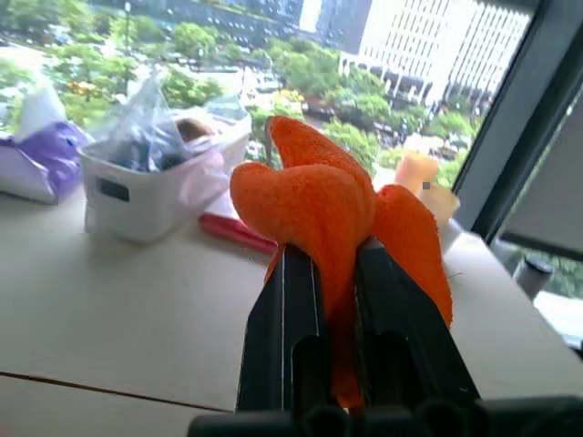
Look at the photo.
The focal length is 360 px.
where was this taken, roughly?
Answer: Indoors at a light-coloured tabletop beside a big window, with trees and buildings outside.
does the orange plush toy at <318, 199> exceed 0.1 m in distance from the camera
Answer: No.
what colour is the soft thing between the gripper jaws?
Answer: It's orange.
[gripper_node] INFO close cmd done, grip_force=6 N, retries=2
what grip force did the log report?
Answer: 6 N
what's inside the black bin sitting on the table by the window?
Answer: The bin on the table is white, not black, and it has plastic bags in it.
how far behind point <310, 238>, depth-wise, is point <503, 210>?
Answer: 0.726 m.
